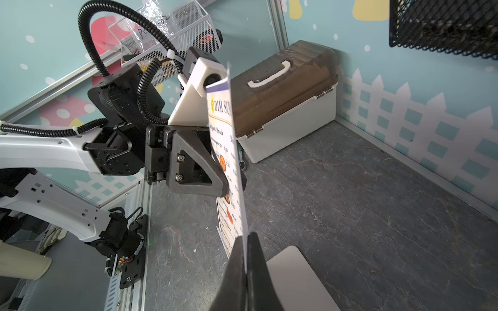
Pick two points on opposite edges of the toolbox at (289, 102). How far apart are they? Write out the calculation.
True size ~ 25.4 cm
Edge pixels: (265, 60), (307, 134)
Size in the image = sqrt((307 - 265)**2 + (134 - 60)**2) = 85 px
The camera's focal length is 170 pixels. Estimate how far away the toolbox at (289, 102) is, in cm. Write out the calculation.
Depth = focal length * true size / size in the image = 170 * 25.4 / 85 = 50.8 cm
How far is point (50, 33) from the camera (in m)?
0.461
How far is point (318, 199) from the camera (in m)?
0.437
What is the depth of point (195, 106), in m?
0.201
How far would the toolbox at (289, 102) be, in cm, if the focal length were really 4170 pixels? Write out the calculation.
Depth = focal length * true size / size in the image = 4170 * 25.4 / 85 = 1246.1 cm
